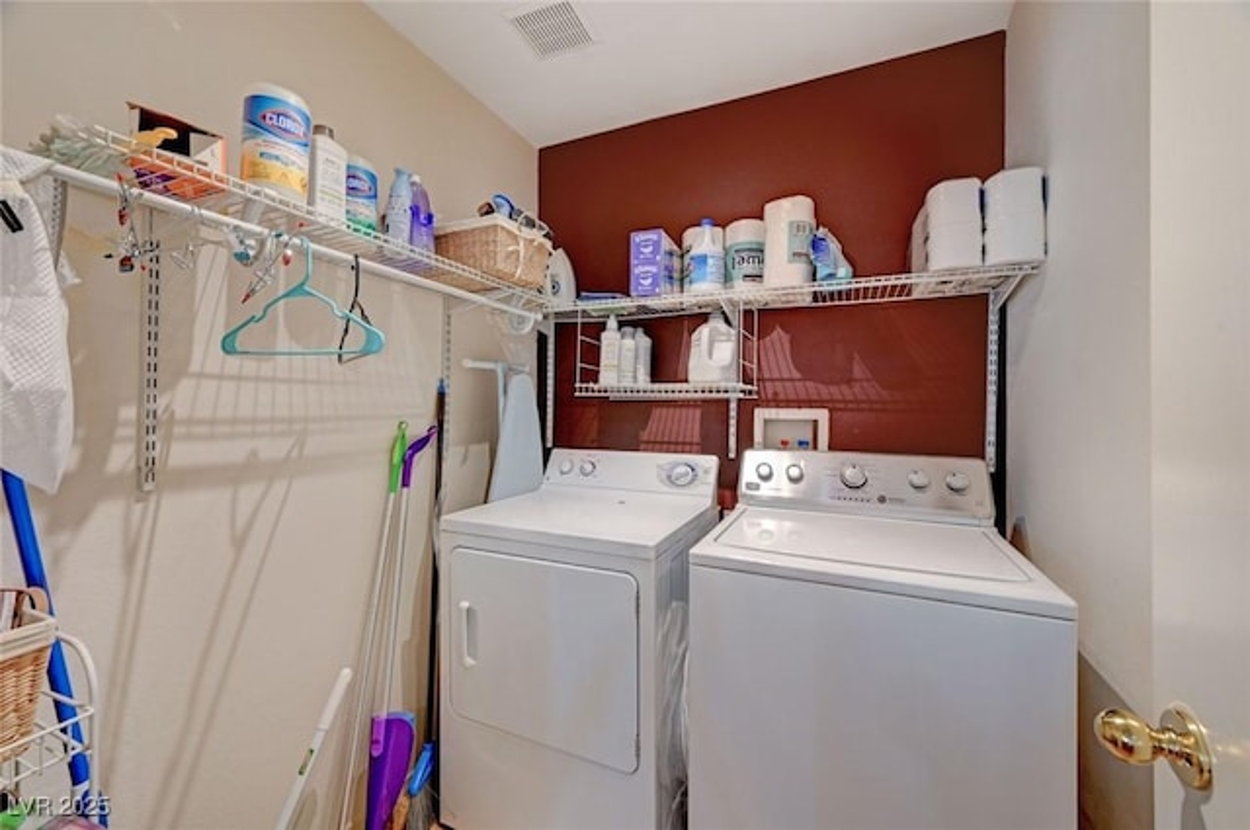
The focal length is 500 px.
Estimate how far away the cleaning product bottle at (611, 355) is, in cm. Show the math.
Edge pixels: (612, 314), (609, 387)
Actual size: about 29.4 cm
Size in pixels = sqrt((612 - 609)^2 + (387 - 314)^2) = 73 px
Depth = focal length * actual size / size in pixels = 500 * 29.4 / 73 = 201.4 cm
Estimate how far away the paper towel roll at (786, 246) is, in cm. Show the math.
Edge pixels: (790, 195), (790, 286)
Actual size: about 31.1 cm
Size in pixels = 286 - 195 = 91 px
Depth = focal length * actual size / size in pixels = 500 * 31.1 / 91 = 170.9 cm
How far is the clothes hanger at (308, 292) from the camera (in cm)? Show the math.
Edge pixels: (220, 340), (385, 340)
Actual size: about 37.0 cm
Size in pixels = 385 - 220 = 165 px
Depth = focal length * actual size / size in pixels = 500 * 37.0 / 165 = 112.1 cm
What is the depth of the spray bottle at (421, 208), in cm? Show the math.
Edge pixels: (418, 175), (418, 249)
Actual size: about 22.2 cm
Size in pixels = 249 - 175 = 74 px
Depth = focal length * actual size / size in pixels = 500 * 22.2 / 74 = 150.0 cm
